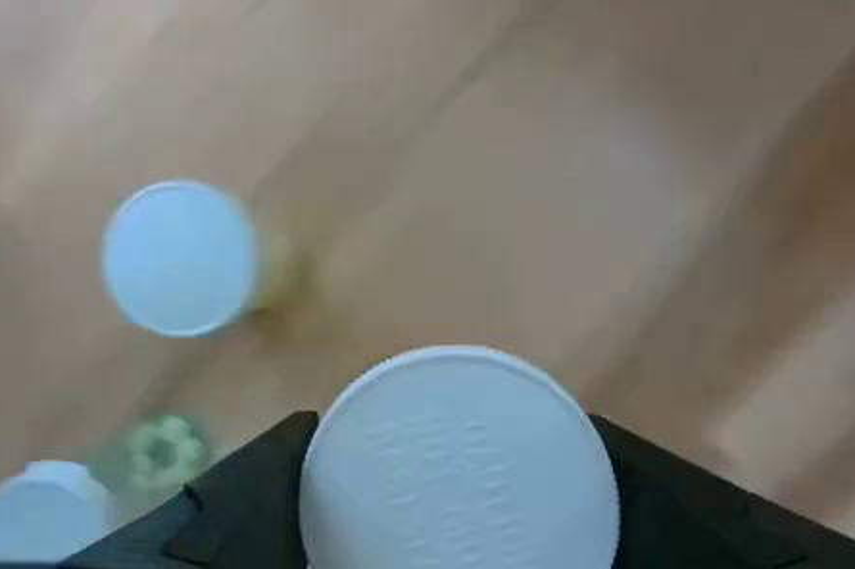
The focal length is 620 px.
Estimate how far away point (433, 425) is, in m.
0.085
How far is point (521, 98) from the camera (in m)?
0.161
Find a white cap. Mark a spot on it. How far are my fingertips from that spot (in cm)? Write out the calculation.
Where the fingertips would meet: at (455, 444), depth ≈ 11.0 cm
White cap: at (179, 258), depth ≈ 10.5 cm
Ahead = object depth − fingertip depth = 10.5 − 11.0 = -0.5 cm
Right of the fingertips ≈ -4.7 cm
Down from the fingertips ≈ -3.2 cm
Total distance = √(ahead² + right² + down²) = √((-0.5)² + (-4.7)² + (-3.2)²) = 5.7 cm
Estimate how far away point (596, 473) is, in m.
0.084
